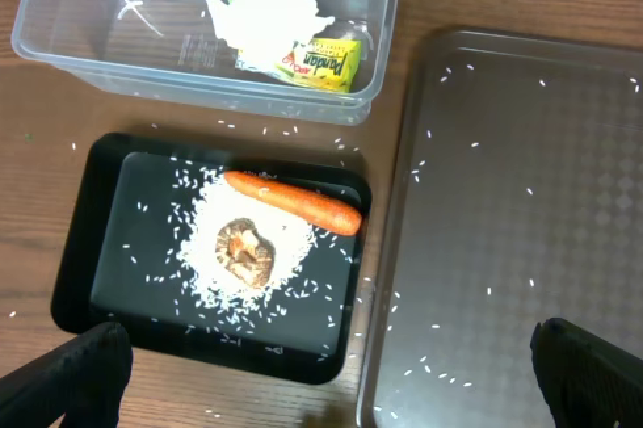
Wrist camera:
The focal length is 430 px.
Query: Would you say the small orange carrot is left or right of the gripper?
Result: Left.
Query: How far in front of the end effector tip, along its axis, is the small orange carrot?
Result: 270 millimetres.
